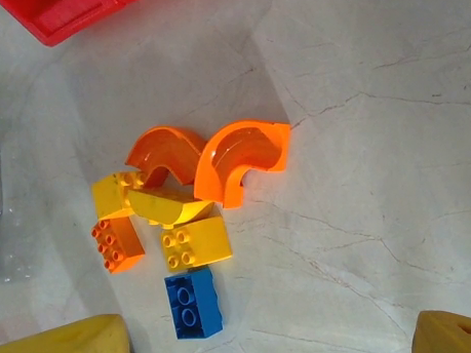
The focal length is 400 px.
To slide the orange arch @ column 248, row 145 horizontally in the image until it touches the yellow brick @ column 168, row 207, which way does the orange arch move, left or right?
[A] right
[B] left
B
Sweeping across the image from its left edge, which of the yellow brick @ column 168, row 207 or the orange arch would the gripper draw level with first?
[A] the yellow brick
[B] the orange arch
A
